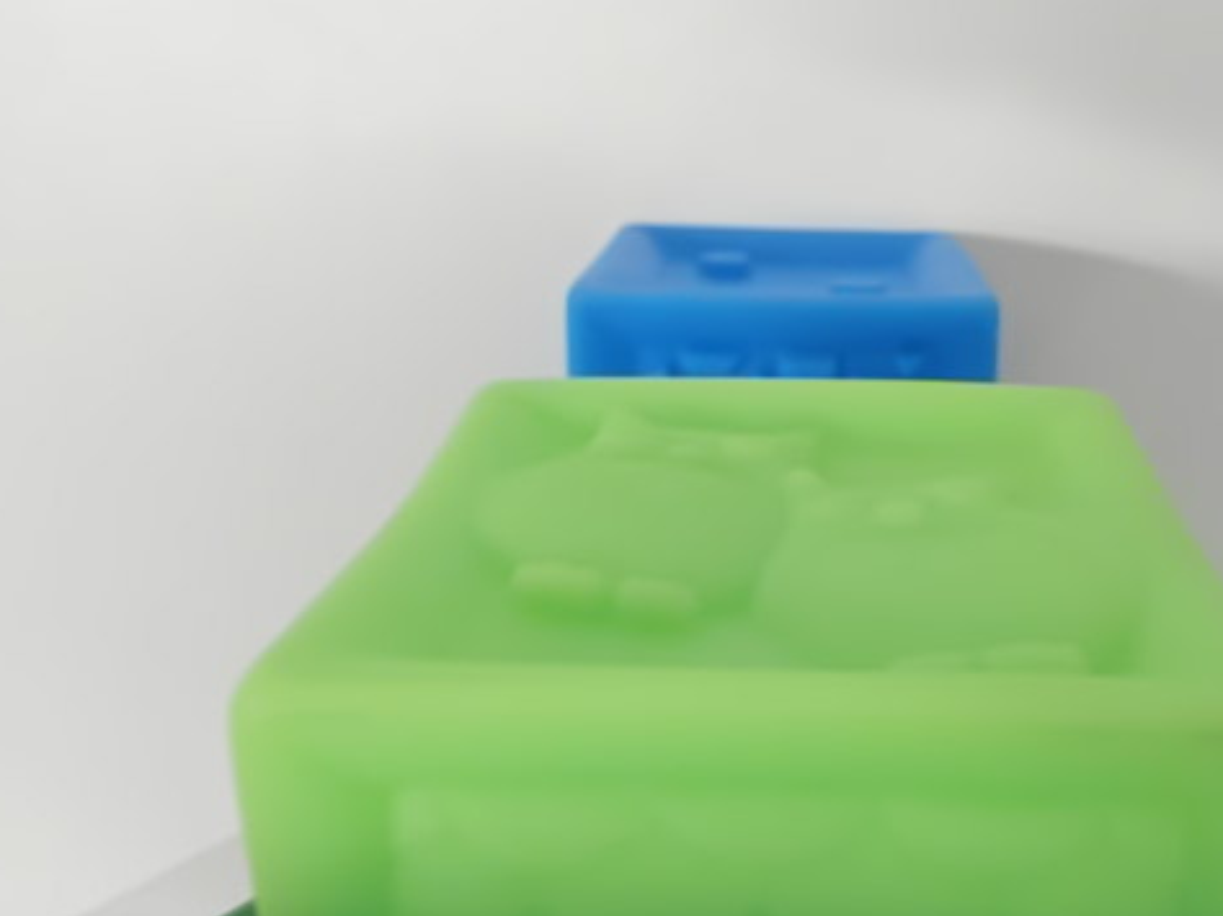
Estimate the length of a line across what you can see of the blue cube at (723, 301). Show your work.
True size ≈ 5.2 cm
Endpoints: (568, 299), (997, 305)
Apparent size = √((997 − 568)² + (305 − 299)²) = 429 px
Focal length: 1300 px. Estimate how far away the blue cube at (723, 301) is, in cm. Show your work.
Distance = focal length × true size ÷ apparent size = 1300 × 5.2 ÷ 429 = 15.8 cm
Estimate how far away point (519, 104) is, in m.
0.200
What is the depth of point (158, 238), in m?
0.206
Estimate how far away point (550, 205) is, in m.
0.204
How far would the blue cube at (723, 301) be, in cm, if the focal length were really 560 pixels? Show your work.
Distance = focal length × true size ÷ apparent size = 560 × 5.2 ÷ 429 = 6.8 cm
